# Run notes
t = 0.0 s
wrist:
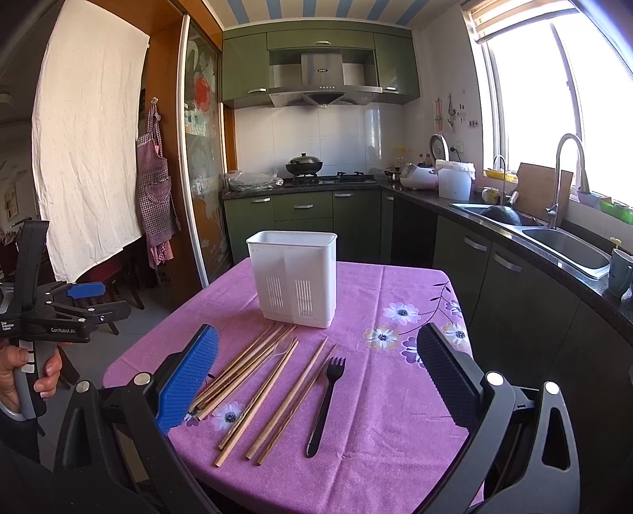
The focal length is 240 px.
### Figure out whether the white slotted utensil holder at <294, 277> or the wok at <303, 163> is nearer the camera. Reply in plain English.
The nearer one is the white slotted utensil holder.

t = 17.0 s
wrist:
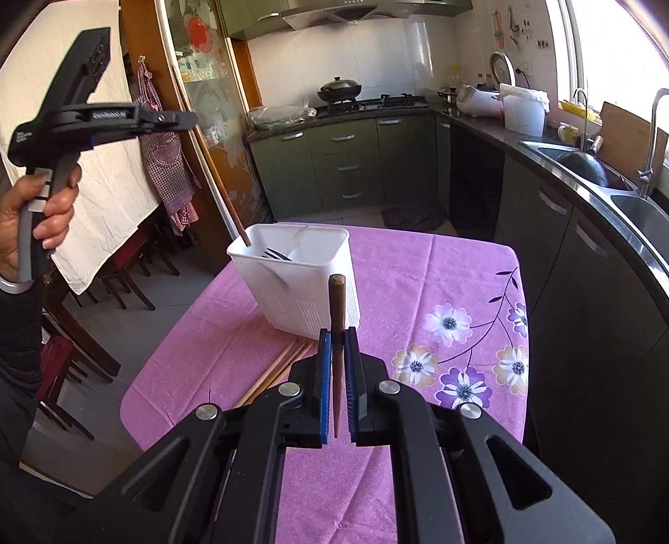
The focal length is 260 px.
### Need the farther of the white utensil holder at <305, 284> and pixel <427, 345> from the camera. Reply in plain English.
That's pixel <427, 345>.

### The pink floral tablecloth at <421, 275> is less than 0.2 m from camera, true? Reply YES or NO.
NO

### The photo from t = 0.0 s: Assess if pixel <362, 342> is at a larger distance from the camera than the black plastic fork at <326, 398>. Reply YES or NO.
YES

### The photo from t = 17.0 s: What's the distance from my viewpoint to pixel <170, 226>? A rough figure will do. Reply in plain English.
The camera is 2.1 m from pixel <170, 226>.

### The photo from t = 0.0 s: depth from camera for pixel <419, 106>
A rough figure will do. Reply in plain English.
About 1.8 m.

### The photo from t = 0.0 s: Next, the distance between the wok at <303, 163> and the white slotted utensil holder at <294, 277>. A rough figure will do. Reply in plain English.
It comes to 1.7 m.

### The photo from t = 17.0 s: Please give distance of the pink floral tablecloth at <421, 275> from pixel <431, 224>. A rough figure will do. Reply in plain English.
Roughly 1.5 m in a straight line.

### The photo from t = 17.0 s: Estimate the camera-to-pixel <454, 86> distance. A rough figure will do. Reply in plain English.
About 1.5 m from the camera.

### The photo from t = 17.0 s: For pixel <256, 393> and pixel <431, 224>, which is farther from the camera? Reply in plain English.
Probably pixel <431, 224>.

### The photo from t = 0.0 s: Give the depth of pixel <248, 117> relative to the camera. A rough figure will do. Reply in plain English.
I'd estimate 2.0 m.

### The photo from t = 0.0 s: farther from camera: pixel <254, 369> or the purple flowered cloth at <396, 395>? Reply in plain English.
The more distant is pixel <254, 369>.

